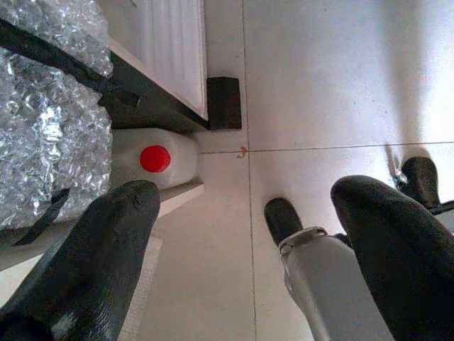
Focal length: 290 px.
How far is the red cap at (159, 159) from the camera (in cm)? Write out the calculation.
True span: about 4.9 cm
Endpoints: (140, 159), (171, 159)
Span in the image = 171 - 140 = 31 px
Depth = focal length * true span / span in the image = 290 * 4.9 / 31 = 45.8 cm
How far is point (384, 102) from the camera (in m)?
0.62
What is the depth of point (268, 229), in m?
0.66
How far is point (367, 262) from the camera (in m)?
0.09
